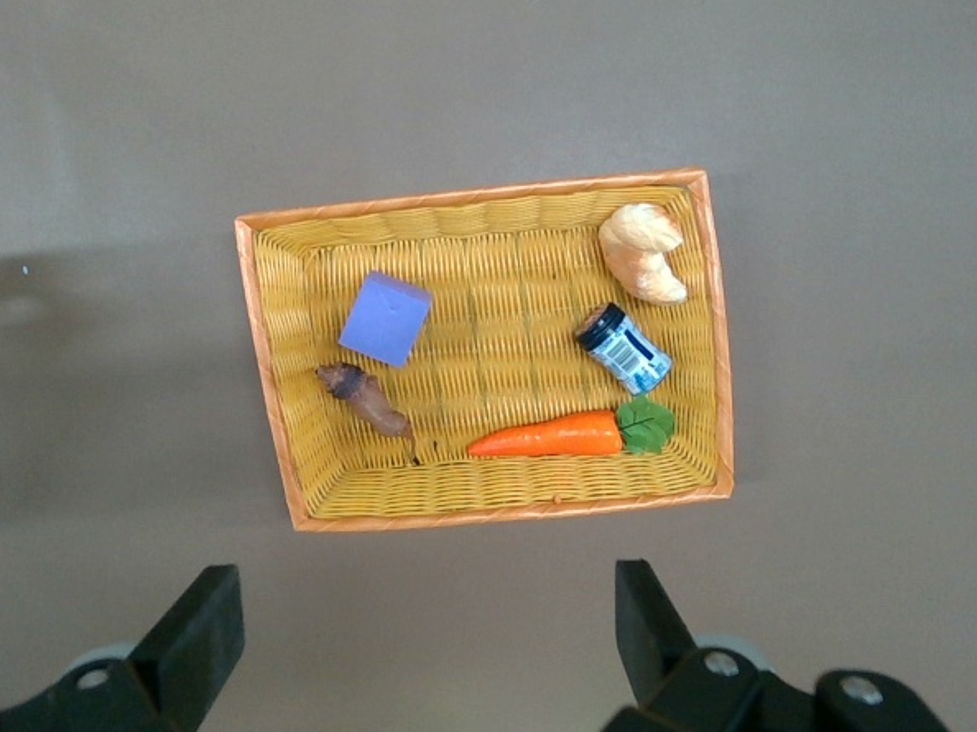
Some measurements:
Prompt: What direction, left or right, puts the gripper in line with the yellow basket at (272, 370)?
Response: left

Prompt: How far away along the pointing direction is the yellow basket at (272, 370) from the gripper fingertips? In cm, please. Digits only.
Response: 37.9

